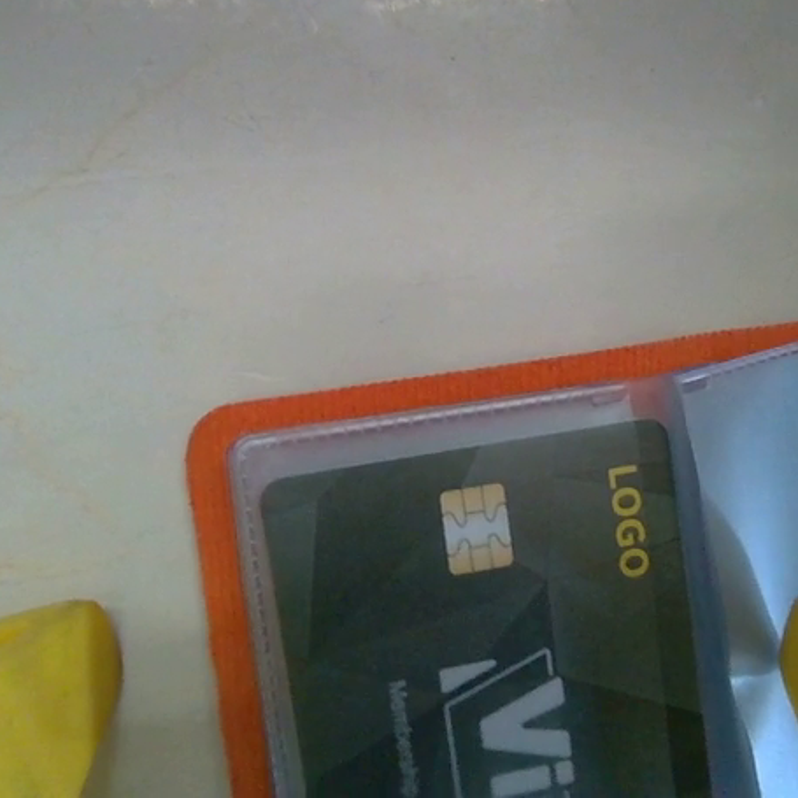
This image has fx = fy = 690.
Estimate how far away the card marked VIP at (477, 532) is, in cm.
9.1
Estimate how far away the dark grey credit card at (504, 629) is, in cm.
9.8
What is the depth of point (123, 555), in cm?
9.4
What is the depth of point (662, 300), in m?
0.10
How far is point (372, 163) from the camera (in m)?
0.10
